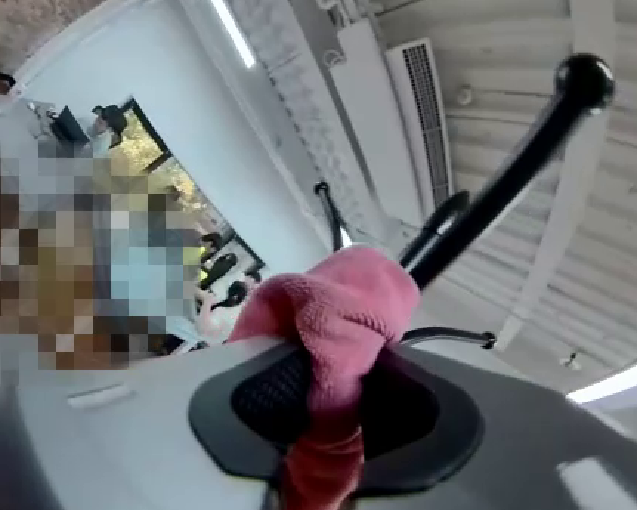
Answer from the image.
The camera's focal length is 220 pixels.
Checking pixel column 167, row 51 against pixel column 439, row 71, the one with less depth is pixel column 439, row 71.
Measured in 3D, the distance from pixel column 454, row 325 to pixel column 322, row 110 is 3.27 metres.
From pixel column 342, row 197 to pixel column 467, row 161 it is 2.38 metres.
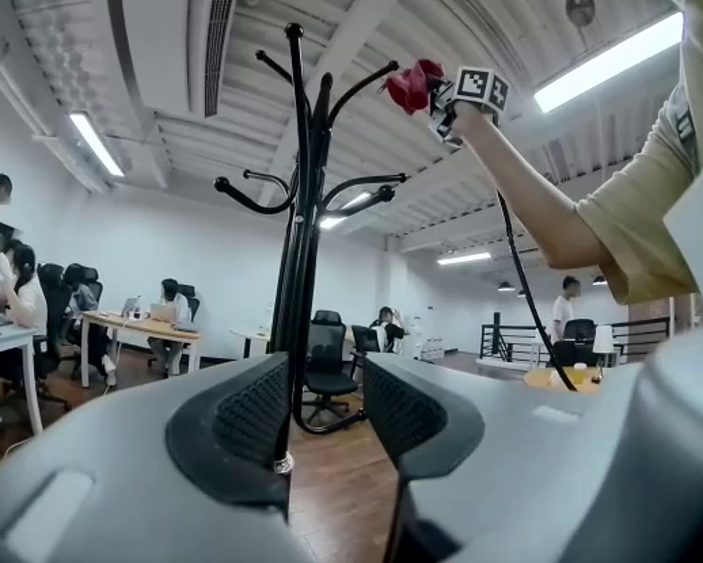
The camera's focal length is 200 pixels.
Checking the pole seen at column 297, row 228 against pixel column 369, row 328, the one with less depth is the pole seen at column 297, row 228.
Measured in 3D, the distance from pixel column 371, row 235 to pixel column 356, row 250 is 0.52 metres.
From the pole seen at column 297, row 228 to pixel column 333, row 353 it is 2.17 metres.
